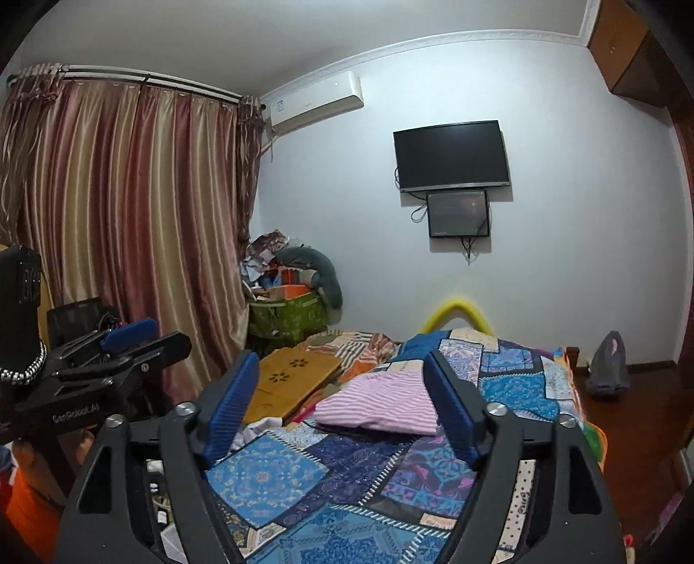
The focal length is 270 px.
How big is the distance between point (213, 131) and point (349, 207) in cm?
132.7

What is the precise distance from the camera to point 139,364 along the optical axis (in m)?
0.13

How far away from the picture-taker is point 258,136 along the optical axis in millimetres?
2099

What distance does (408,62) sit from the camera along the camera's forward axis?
4.599ft

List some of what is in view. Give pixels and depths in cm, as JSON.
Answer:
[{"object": "yellow-brown wooden board", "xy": [290, 382], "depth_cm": 95.5}]

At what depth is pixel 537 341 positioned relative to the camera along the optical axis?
1.41 meters

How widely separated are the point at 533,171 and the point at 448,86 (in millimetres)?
805

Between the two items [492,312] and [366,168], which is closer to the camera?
[492,312]

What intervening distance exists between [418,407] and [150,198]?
5.974ft

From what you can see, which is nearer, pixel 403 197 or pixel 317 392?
pixel 317 392

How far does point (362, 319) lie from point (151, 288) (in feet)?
4.97

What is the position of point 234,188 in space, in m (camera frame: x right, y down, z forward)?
(-0.883, -0.839, 2.007)

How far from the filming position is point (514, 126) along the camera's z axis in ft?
3.94

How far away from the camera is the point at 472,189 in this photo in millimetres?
1407

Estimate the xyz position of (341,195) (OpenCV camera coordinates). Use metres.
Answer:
(0.013, -0.699, 1.925)

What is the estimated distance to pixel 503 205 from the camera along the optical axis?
138.2cm

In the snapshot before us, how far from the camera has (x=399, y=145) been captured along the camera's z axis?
5.120 ft

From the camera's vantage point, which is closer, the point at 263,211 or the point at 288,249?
the point at 288,249
